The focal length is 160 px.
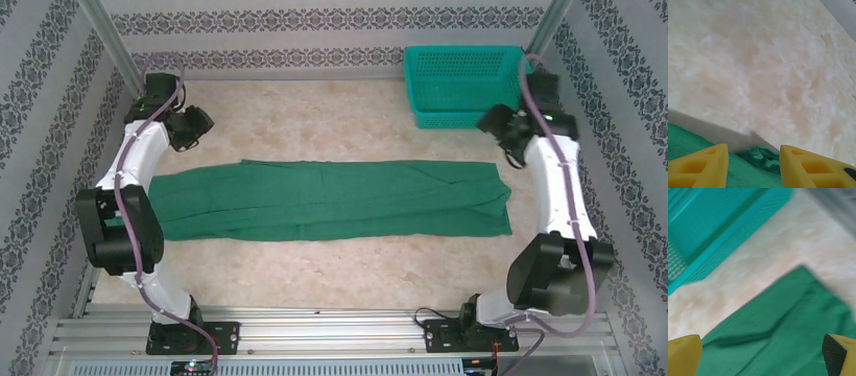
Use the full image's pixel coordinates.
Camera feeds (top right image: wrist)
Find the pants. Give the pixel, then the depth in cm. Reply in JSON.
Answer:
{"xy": [761, 155], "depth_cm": 23.7}

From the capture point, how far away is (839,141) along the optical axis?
13.89 inches

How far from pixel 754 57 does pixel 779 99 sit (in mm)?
84

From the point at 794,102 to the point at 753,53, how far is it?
0.12 m

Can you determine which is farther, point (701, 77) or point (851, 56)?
point (851, 56)

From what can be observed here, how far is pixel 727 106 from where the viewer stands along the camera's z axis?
0.23 metres

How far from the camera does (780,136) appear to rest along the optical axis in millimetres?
279

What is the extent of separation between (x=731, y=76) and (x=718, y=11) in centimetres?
9.7

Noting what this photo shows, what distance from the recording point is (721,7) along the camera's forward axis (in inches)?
9.05

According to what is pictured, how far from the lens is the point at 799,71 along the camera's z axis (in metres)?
0.30

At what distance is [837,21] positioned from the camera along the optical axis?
350 mm

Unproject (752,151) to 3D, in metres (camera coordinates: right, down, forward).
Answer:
(-0.014, 0.086, 0.232)

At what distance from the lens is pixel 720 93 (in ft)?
0.75

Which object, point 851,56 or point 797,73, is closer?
point 797,73

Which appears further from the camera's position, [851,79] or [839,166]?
[851,79]

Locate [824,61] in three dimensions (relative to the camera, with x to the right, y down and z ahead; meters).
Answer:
(0.128, -0.069, 0.330)

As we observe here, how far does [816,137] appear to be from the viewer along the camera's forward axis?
1.049 feet
